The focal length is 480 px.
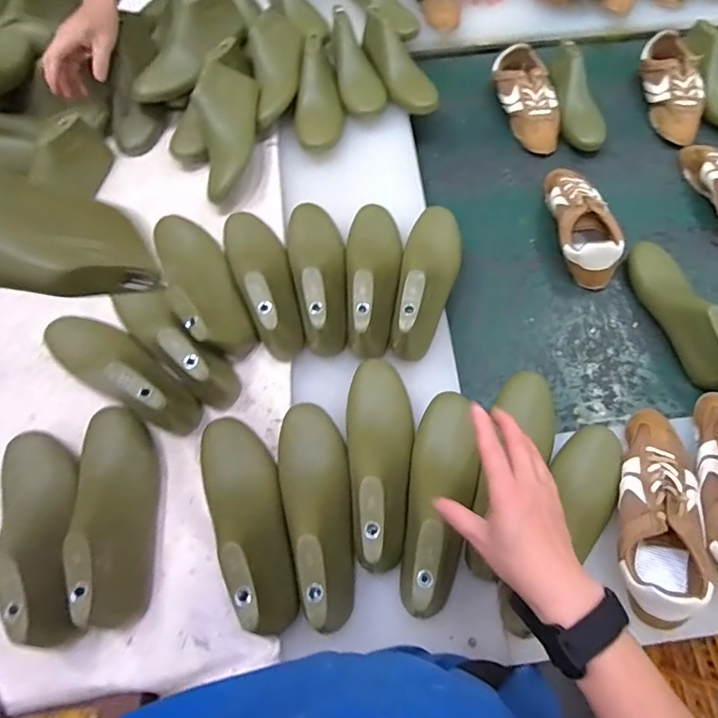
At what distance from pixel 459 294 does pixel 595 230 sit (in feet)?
0.806

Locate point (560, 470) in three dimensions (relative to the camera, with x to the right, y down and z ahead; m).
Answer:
(0.242, 0.133, 0.553)

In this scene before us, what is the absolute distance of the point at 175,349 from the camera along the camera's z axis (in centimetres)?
61.6

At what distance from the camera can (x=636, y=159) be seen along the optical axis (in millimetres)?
842

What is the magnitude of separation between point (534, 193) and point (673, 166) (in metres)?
0.268

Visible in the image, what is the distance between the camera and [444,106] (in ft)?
3.015

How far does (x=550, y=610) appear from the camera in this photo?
31.8cm

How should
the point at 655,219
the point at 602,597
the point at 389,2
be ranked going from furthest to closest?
1. the point at 389,2
2. the point at 655,219
3. the point at 602,597

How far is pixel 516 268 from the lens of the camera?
29.76 inches

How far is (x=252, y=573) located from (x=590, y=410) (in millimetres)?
479

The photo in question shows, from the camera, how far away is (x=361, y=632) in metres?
0.524

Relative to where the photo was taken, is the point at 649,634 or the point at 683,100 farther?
the point at 683,100

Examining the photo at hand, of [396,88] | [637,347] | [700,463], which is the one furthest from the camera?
[396,88]

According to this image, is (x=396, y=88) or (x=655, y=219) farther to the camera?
(x=396, y=88)

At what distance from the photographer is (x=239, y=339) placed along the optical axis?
666 millimetres

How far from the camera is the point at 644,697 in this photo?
0.933ft

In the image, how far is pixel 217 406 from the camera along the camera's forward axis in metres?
0.664

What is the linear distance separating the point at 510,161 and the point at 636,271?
1.040 feet

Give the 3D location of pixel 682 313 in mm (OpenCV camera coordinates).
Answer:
(464, -66, 642)

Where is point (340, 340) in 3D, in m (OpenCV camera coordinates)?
(-0.021, -0.026, 0.676)

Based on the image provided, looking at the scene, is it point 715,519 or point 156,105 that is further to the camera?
point 156,105

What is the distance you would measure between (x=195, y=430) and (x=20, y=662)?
0.278 meters

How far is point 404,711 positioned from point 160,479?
468 millimetres
